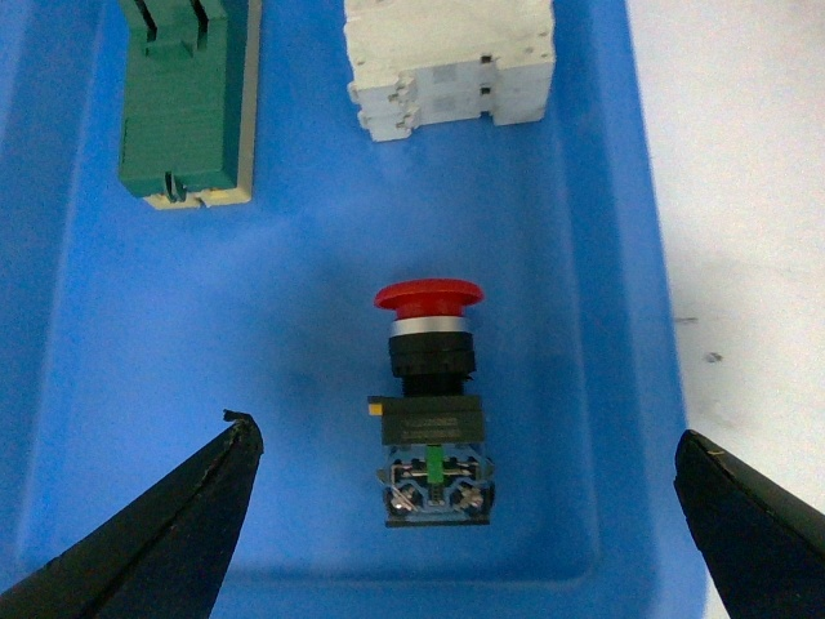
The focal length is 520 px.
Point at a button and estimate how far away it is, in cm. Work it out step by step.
Pixel: (429, 401)
Edge pixels: (421, 280), (436, 523)
Size in the image = √((436 - 421)² + (523 - 280)²) = 243 px
True size ≈ 7.4 cm
Depth = focal length · true size / size in the image = 520 · 7.4 / 243 = 15.8 cm
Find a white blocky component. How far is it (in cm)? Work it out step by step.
Pixel: (451, 65)
Edge pixels: (352, 70), (553, 70)
Size in the image = 553 - 352 = 201 px
True size ≈ 7.2 cm
Depth = focal length · true size / size in the image = 520 · 7.2 / 201 = 18.6 cm
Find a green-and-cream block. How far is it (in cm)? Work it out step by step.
Pixel: (187, 102)
Edge pixels: (124, 103), (256, 104)
Size in the image = √((256 - 124)² + (104 - 103)²) = 132 px
True size ≈ 4.9 cm
Depth = focal length · true size / size in the image = 520 · 4.9 / 132 = 19.3 cm
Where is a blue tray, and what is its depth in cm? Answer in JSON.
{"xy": [129, 361], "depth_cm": 20.5}
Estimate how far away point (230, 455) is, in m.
0.09
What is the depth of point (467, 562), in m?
0.17
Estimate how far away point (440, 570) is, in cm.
17.5
